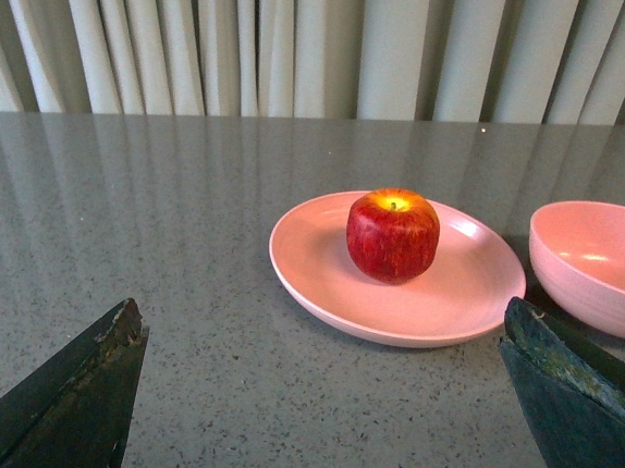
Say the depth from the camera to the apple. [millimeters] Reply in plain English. The distance between the lens and the apple is 310 millimetres.
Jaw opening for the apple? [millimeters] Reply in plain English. A grasp on the apple requires a jaw opening of about 68 millimetres.
